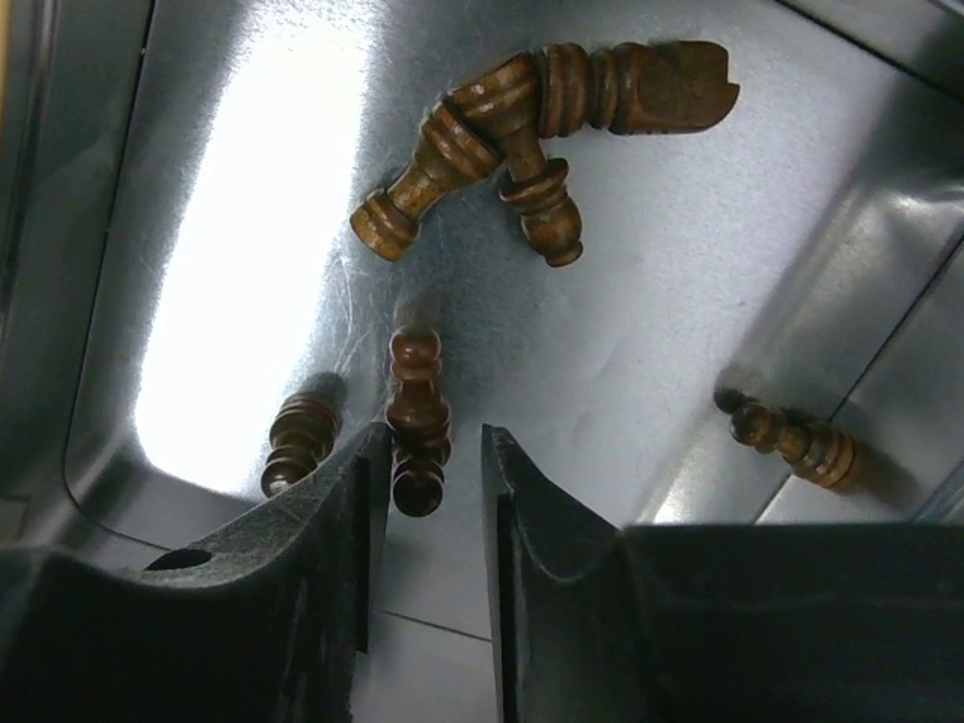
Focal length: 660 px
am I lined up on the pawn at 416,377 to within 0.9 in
yes
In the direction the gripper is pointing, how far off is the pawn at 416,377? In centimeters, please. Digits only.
1.1
